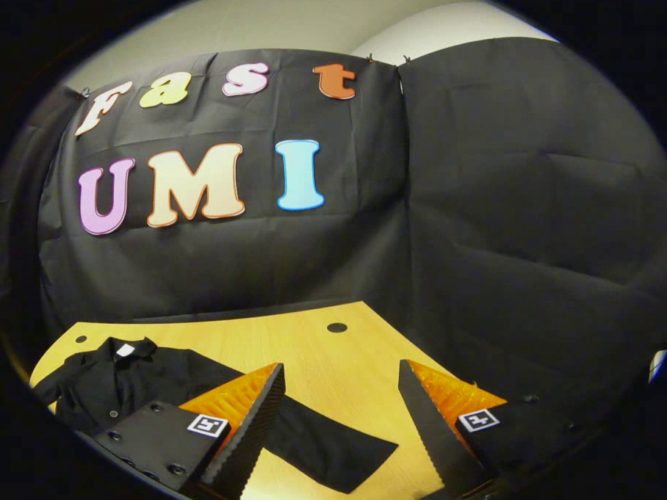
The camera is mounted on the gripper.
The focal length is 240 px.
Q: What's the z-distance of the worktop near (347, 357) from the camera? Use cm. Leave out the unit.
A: 43.3
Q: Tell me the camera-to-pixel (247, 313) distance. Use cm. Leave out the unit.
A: 76.5
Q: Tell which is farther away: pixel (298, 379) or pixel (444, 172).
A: pixel (444, 172)
